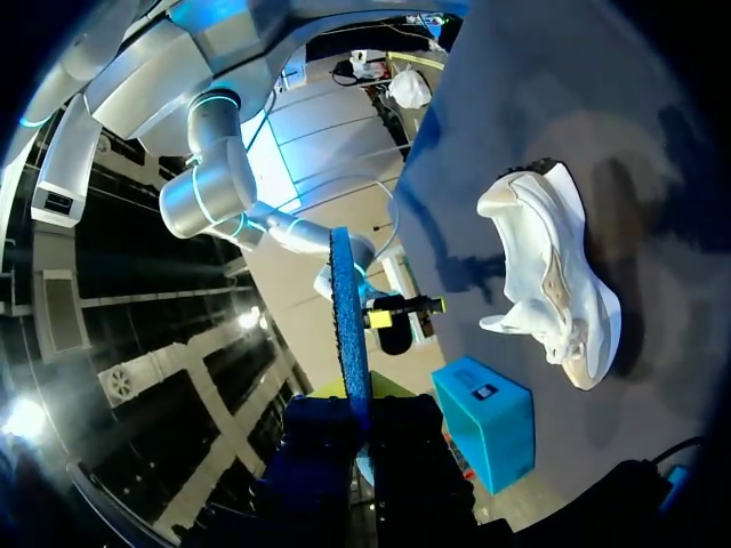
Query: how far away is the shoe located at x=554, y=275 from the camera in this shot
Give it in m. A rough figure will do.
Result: 0.17 m
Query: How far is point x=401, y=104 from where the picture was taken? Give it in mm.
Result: 1500 mm
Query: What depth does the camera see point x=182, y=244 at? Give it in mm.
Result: 4322 mm
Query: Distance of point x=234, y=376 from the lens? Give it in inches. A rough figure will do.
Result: 188 in
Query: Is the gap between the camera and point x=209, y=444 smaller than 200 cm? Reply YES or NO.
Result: NO
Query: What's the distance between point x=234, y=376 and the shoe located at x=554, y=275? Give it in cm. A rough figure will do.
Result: 607 cm
